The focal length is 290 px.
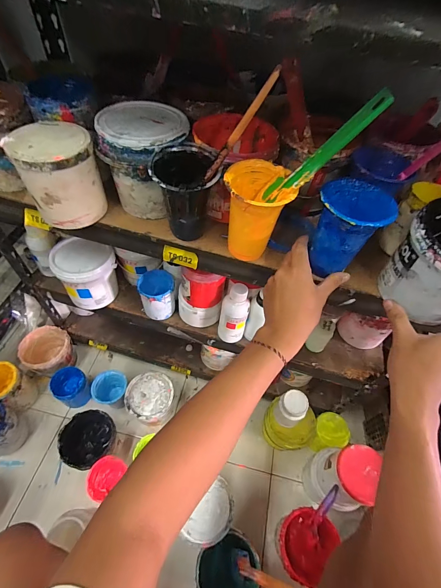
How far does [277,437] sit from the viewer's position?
723 mm

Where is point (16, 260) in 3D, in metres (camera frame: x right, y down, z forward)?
(-0.453, -0.074, 0.640)

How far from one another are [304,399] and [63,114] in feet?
2.31

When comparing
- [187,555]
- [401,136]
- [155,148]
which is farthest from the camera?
[187,555]

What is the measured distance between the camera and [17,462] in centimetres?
73.6

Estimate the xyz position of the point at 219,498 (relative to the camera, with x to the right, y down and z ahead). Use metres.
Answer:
(-0.003, 0.437, 0.614)

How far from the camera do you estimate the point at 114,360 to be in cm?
92.5

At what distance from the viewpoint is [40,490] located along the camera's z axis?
0.70 metres

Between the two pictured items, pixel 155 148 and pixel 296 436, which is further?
pixel 296 436

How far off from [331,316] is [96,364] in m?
0.72

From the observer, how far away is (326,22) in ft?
0.70

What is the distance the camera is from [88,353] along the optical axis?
91.6 centimetres

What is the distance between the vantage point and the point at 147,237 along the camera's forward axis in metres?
0.45

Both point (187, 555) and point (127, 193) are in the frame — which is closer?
point (127, 193)

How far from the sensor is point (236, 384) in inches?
12.37

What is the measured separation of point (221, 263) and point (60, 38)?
1.869ft

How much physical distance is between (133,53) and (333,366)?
752 millimetres

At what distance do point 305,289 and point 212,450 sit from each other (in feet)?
0.69

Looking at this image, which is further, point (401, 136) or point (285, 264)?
point (401, 136)

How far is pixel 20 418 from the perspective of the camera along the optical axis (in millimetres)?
771

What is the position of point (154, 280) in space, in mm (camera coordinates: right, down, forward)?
(-149, -30, 645)

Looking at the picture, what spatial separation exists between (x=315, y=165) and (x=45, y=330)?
0.88 metres

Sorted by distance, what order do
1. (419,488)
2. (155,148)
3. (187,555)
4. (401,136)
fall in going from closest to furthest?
(419,488) < (155,148) < (401,136) < (187,555)
